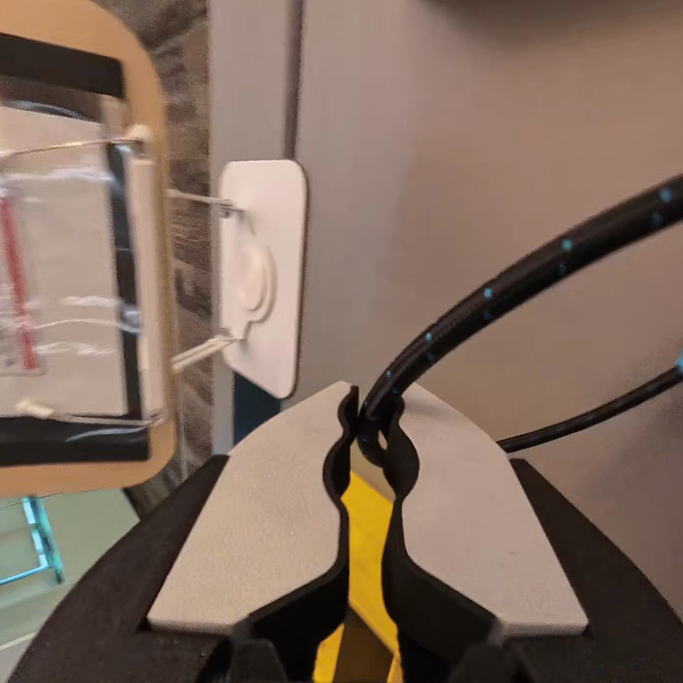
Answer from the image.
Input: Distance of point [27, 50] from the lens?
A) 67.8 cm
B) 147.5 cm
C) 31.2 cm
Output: C
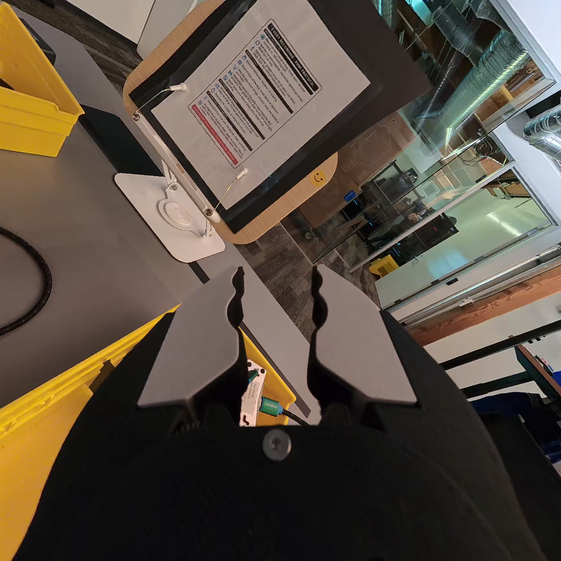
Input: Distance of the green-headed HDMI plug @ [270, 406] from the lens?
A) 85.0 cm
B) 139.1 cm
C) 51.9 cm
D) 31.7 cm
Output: D
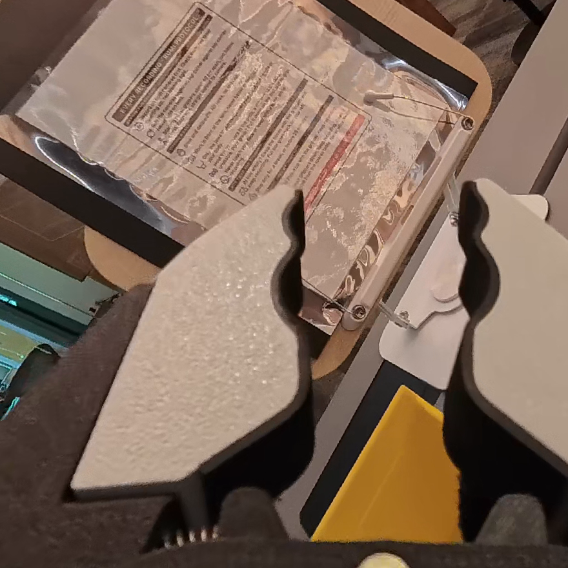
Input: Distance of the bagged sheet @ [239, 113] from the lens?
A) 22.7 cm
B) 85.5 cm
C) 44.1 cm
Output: C
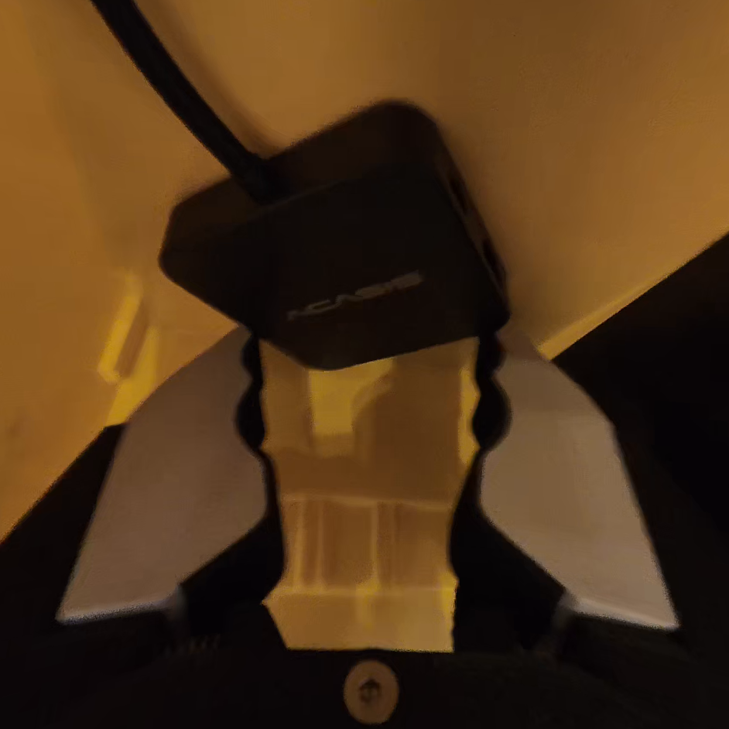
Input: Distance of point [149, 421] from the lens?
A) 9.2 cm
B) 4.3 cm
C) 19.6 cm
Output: A
